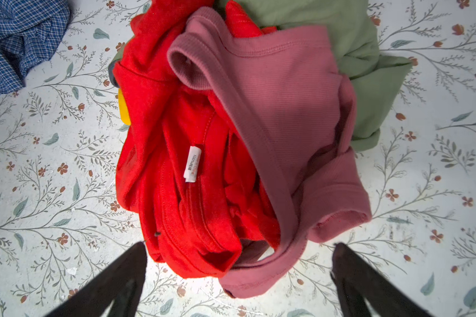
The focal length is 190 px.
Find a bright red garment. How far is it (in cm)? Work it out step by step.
Location: (197, 218)
Endpoints: (148, 10), (213, 275)
Apparent size = sqrt((213 - 148)**2 + (275 - 10)**2) = 273 px
Real size ~ 20.8 cm
Distance = focal length * real size / apparent size = 190 * 20.8 / 273 = 14.5 cm
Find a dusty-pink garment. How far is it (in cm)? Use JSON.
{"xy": [284, 93], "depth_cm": 15.3}
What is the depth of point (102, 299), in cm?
6.4
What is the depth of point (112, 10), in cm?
31.8
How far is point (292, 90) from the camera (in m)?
0.154
